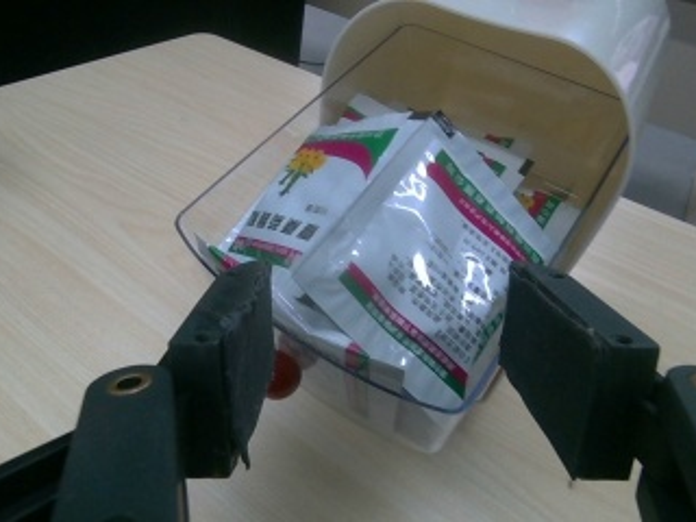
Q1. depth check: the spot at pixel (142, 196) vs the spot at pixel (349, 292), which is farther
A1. the spot at pixel (142, 196)

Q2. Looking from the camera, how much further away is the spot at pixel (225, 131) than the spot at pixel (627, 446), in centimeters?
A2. 41.4 cm

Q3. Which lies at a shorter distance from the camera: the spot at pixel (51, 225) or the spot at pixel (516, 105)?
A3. the spot at pixel (516, 105)

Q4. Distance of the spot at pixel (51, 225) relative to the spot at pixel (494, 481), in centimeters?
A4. 36.0 cm

